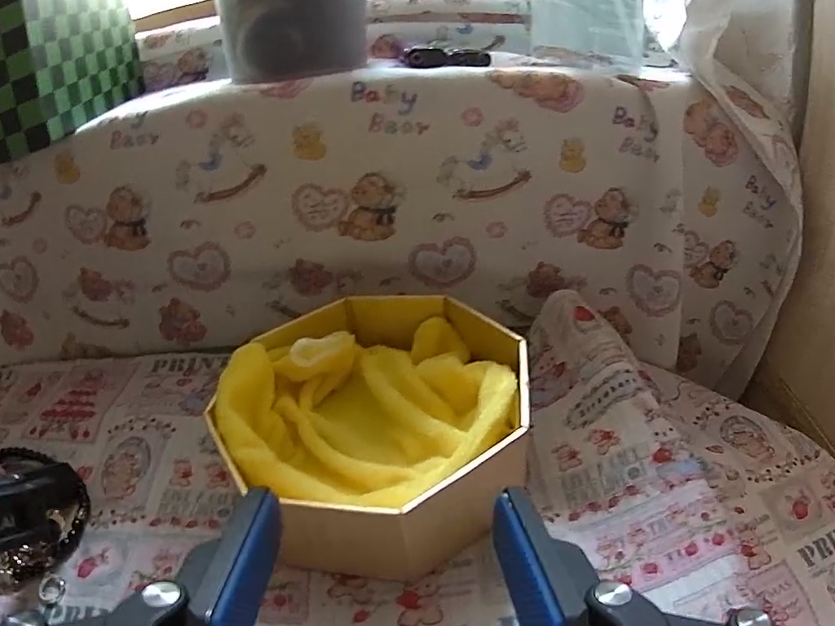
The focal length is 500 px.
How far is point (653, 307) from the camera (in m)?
0.259
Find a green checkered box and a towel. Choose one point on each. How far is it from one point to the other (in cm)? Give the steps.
Green checkered box: at (35, 27), depth ≈ 14.6 cm
Towel: at (320, 421), depth ≈ 20.7 cm
Offset across the image ≈ 22.6 cm
Depth offset = 20.7 - 14.6 = 6.1 cm
Straight-line distance = sqrt(offset across the image^2 + depth offset^2) = sqrt(22.6^2 + 6.1^2) = 23.4 cm
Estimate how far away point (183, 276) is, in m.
0.256
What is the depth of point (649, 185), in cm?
22.7
